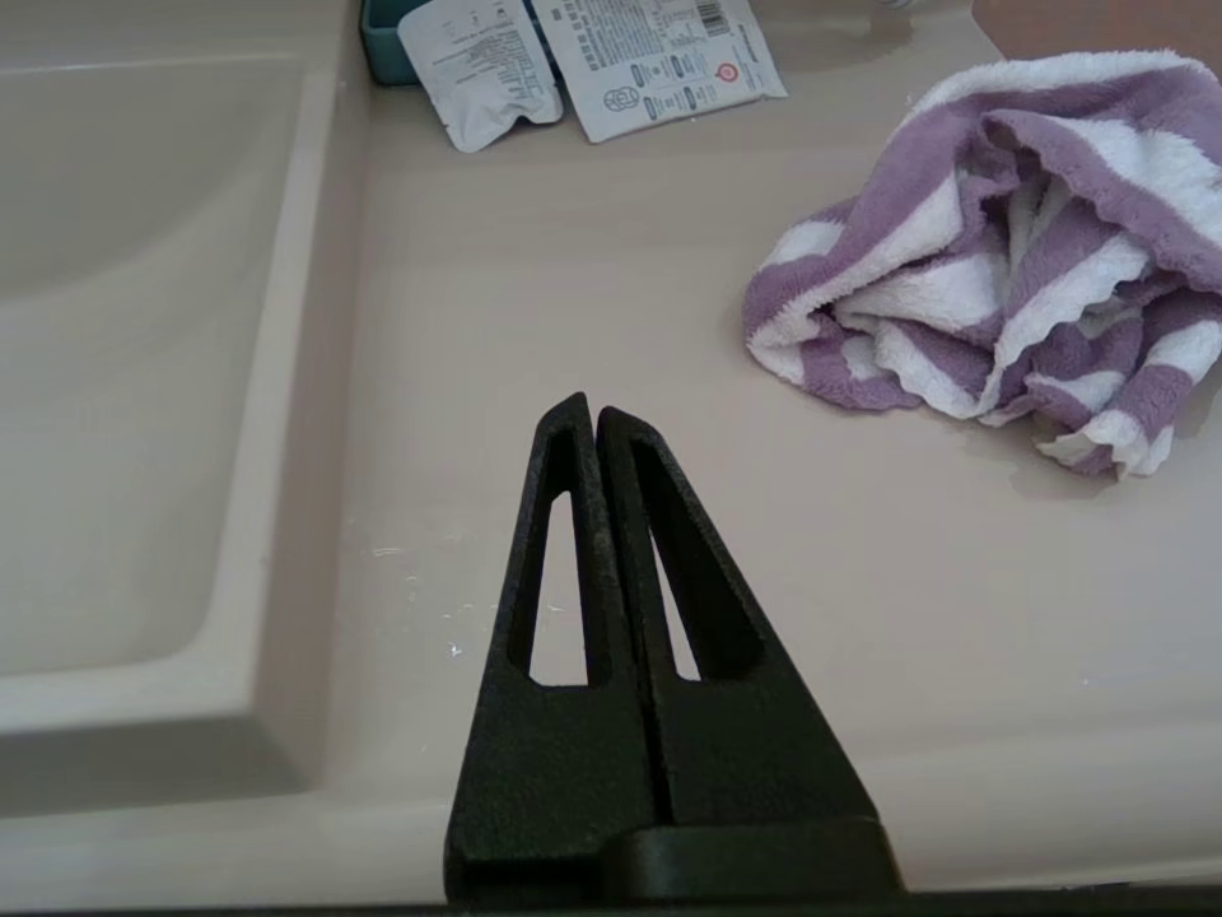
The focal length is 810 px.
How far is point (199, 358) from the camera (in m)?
0.356
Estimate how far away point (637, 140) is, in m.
0.403
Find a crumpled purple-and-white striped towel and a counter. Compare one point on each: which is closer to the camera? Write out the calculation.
Crumpled purple-and-white striped towel: at (1046, 268), depth: about 27.8 cm
Counter: at (539, 319), depth: about 33.5 cm
Depths: 27.8 < 33.5
Closer: crumpled purple-and-white striped towel
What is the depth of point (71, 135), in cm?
37.9
